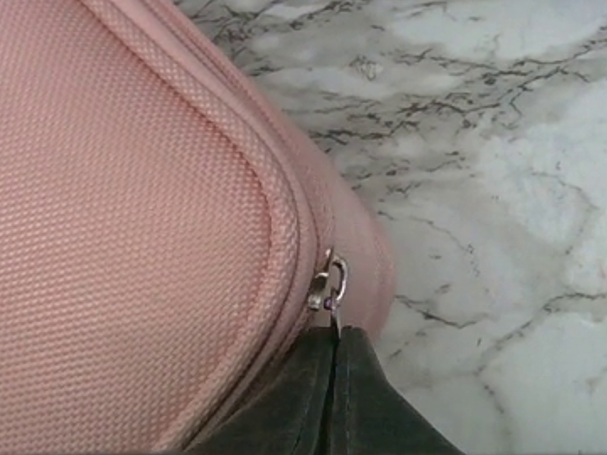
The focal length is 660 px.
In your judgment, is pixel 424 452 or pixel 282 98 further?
pixel 282 98

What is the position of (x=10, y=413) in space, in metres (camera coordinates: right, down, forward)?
(-0.057, 0.037, 0.134)

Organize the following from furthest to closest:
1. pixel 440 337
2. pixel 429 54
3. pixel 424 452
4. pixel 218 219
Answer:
1. pixel 429 54
2. pixel 440 337
3. pixel 218 219
4. pixel 424 452

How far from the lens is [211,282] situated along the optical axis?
0.12m

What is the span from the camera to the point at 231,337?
12.4cm

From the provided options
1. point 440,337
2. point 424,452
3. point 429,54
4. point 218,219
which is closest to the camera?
point 424,452

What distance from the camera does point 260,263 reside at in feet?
0.41

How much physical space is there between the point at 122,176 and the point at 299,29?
12.8 centimetres

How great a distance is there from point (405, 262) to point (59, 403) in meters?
0.12

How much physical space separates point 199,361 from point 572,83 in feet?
0.51

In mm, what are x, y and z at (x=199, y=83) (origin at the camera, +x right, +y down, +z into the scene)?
(-20, -28, 132)

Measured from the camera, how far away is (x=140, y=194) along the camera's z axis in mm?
133

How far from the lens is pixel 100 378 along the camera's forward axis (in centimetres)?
12.9

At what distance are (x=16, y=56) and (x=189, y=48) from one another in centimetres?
3.9

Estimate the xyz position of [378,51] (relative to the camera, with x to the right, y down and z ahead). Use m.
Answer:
(0.026, -0.061, 0.232)

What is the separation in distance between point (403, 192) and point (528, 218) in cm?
4.1

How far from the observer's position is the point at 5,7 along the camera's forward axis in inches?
5.88

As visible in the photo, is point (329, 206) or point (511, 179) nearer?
point (329, 206)

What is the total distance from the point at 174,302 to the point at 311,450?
5.4 centimetres

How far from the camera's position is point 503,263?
0.20 m

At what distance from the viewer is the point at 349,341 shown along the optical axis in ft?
0.43

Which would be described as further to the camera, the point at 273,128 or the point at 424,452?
the point at 273,128

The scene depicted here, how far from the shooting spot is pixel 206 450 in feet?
0.27
